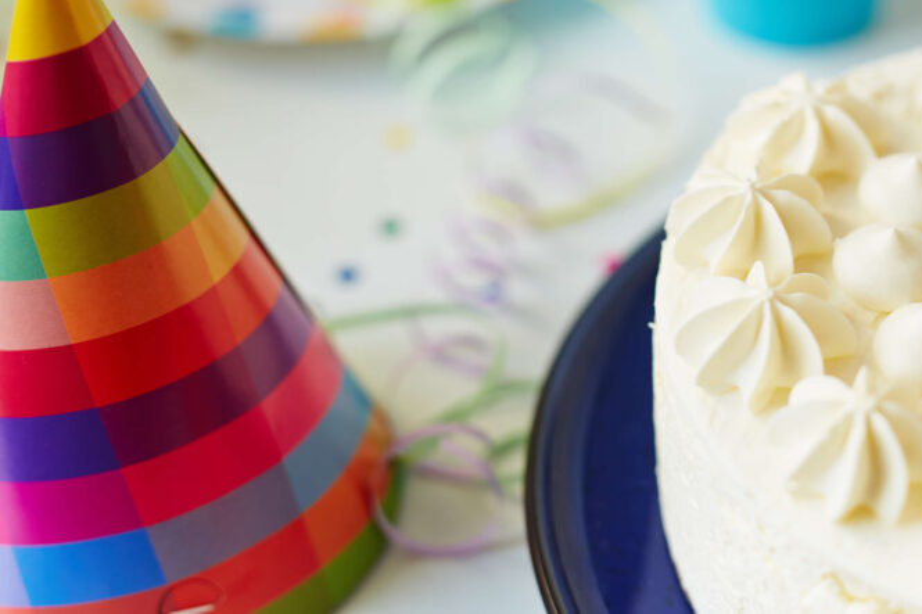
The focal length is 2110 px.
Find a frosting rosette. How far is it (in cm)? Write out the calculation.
Location: (761, 333)
Edge pixels: (675, 341), (850, 325)
Size in the image = sqrt((850 - 675)^2 + (341 - 325)^2) = 176 px
Real size: about 2.9 cm
Distance from the camera = focal length * real size / size in the image = 2110 * 2.9 / 176 = 34.8 cm
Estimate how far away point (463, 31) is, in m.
0.523
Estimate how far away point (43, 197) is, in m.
0.339
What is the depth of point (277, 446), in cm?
37.5
